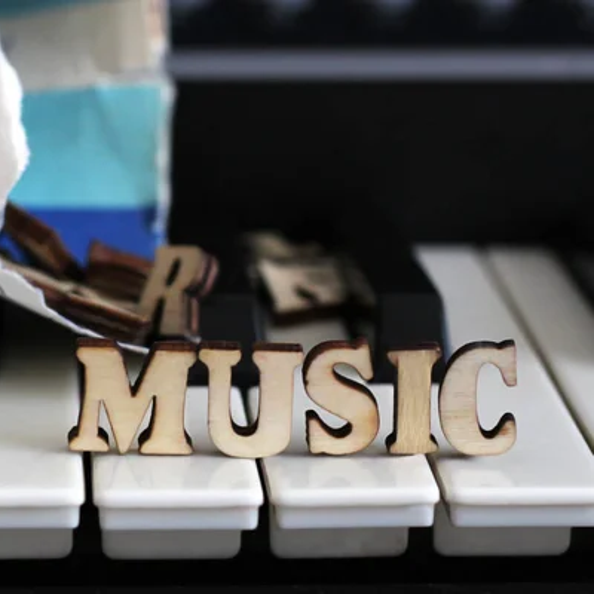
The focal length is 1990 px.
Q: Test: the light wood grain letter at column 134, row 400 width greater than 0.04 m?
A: No.
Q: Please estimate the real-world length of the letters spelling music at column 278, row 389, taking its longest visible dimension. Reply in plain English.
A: Based on the photo, the length of the letters spelling music at column 278, row 389 is estimated at 0.060 m.
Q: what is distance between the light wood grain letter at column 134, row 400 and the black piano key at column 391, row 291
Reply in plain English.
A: The actual distance between the light wood grain letter at column 134, row 400 and the black piano key at column 391, row 291 is close to 0.050 m.
